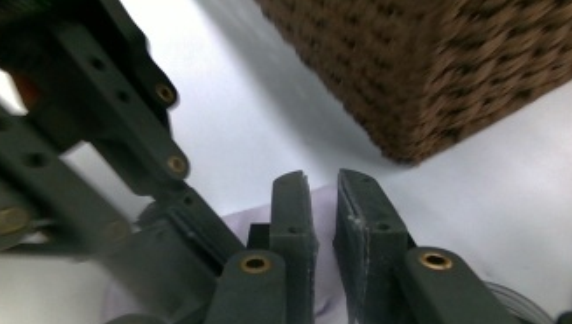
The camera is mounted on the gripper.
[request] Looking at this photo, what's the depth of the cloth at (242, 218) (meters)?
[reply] Approximately 0.168 m.
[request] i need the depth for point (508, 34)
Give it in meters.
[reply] Maybe 0.137 m.
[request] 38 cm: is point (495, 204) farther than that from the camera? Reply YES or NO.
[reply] NO
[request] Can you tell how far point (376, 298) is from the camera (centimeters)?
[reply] Around 8.0 cm.
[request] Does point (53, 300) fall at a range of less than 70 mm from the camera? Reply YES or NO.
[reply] NO
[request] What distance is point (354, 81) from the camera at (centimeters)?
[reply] It's about 17.7 cm away.
